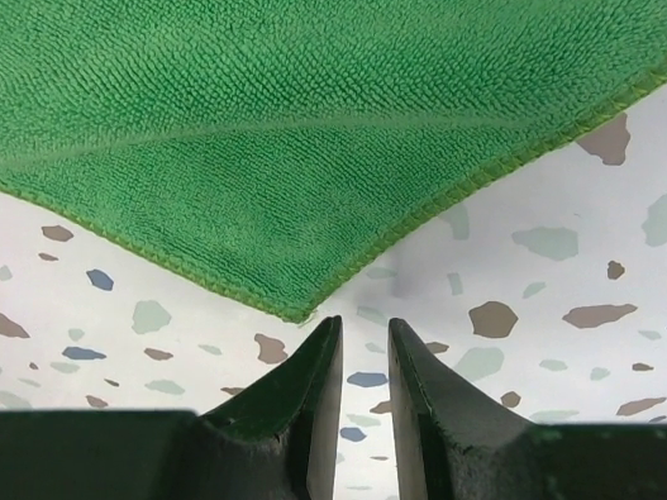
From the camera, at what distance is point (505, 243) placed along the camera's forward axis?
13.8 centimetres

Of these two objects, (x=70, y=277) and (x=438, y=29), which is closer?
(x=438, y=29)

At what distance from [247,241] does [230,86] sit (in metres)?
0.045

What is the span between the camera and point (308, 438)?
6.3 cm

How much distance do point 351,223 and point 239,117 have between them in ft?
0.125

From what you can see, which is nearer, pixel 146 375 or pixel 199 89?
pixel 199 89

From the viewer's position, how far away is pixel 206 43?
0.315 feet

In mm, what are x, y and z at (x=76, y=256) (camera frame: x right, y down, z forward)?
(-77, 2, 153)

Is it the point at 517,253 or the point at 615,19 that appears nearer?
the point at 615,19

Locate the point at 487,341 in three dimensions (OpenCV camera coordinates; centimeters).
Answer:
(5.5, 3.2, 17.2)

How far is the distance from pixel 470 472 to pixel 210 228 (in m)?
0.103

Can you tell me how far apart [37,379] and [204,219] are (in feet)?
0.439

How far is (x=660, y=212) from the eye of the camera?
0.126 m

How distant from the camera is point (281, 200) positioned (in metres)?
0.124

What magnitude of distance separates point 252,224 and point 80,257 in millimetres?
61

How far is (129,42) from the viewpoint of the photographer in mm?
97

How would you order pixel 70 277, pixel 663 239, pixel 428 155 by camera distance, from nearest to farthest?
pixel 428 155, pixel 663 239, pixel 70 277

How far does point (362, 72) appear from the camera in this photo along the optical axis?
0.096 metres

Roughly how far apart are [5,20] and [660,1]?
0.118 meters

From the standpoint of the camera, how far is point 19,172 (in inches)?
4.65

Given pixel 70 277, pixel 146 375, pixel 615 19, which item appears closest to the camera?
pixel 615 19

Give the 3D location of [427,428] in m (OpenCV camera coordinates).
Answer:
(0.013, 0.024, 0.066)

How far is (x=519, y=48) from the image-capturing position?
3.55 inches
